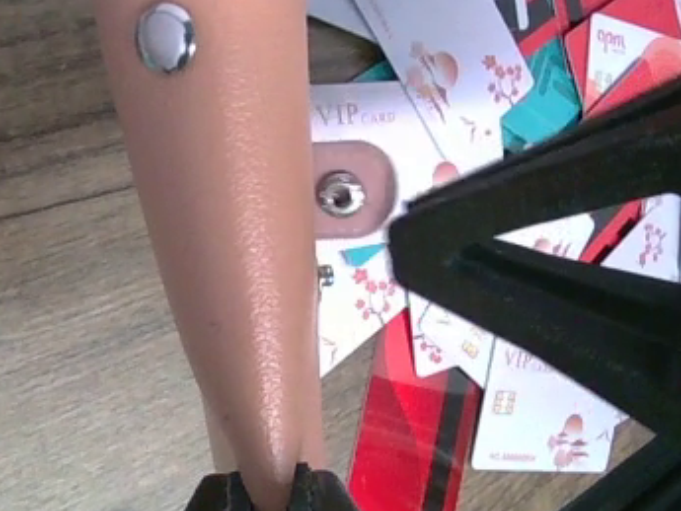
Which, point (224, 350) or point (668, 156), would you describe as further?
point (668, 156)

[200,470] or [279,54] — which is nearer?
[279,54]

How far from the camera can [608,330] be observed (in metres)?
0.156

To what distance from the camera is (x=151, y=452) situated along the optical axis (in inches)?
8.66

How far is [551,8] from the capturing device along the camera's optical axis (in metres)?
0.318

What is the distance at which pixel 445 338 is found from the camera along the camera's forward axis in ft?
0.941

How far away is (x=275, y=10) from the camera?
0.075 m

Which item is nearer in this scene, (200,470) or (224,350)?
(224,350)

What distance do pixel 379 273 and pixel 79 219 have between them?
10.7cm

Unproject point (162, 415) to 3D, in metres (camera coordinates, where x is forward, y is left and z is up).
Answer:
(0.222, 0.052, -0.046)

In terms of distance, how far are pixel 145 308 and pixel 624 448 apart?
0.802 feet

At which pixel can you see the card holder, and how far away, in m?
[220, 190], 0.074 m

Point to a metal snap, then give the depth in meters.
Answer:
(164, 34), 0.069 meters

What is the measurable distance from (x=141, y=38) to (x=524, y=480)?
28.9 centimetres

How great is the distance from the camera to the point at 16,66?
194mm

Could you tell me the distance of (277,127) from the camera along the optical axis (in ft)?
0.251

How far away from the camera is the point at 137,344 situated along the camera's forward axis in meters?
0.216

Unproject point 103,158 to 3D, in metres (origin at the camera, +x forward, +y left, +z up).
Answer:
(0.209, 0.066, 0.027)

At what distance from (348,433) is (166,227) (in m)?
0.199
